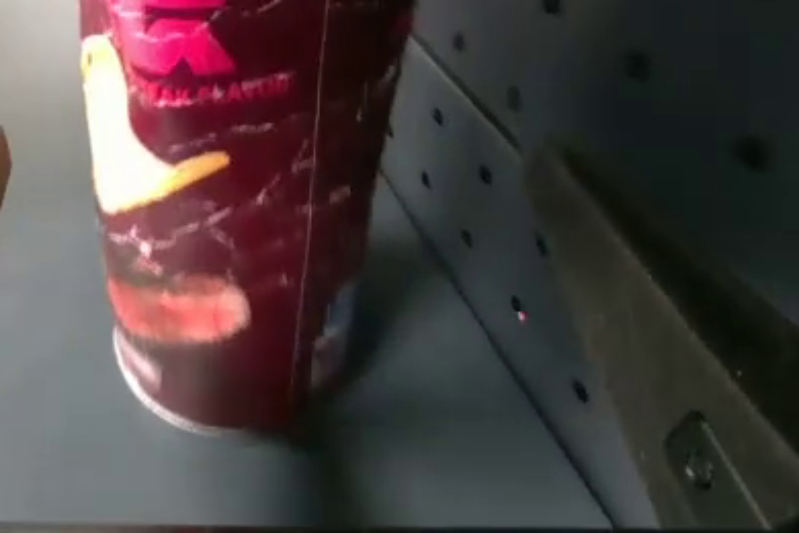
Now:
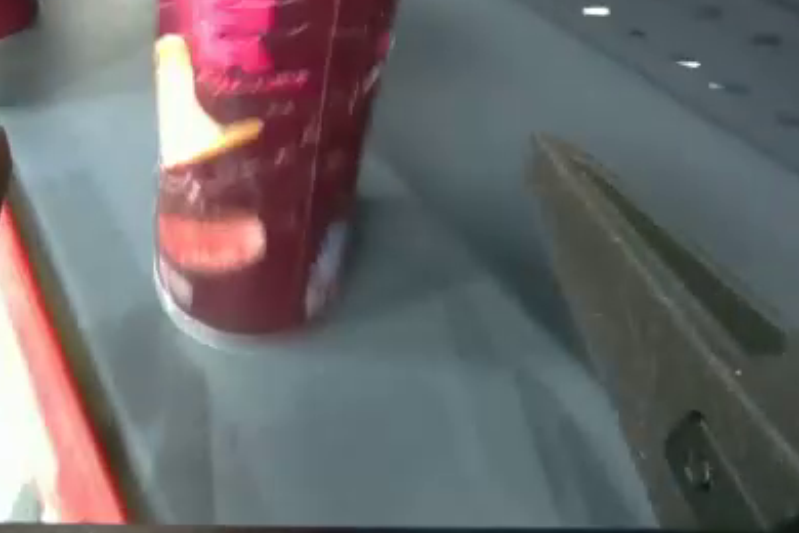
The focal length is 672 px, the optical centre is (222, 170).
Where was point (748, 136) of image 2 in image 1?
[597, 492]
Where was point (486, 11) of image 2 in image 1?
hidden
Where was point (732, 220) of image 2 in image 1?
out of view
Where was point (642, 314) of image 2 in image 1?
on the gripper
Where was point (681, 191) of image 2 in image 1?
out of view
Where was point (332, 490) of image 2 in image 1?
out of view
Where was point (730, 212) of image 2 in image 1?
out of view
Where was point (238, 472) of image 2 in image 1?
out of view
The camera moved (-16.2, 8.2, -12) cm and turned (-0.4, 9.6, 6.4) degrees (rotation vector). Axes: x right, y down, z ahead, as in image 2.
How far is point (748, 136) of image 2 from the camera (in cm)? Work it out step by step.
In image 1: (597, 492)
Lens distortion: small
Corrected for the turn = (597, 492) rotated by (0.4, -9.6, -6.4) degrees = (490, 428)
Shift in y = 428 - 136 = 292 px
Pixels from centre = 428 - 170 = 258 px
Depth = (focal length * move down - pixels from centre * move ahead) / shift = (672 * 8.2 - 258 * (-12)) / 292 = (5510.4 - (-3096)) / 292 = 8606.4 / 292 = 29.5 cm
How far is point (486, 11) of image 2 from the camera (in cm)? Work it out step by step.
In image 1: hidden, so can't triangulate
Estimated depth: about 37.6 cm
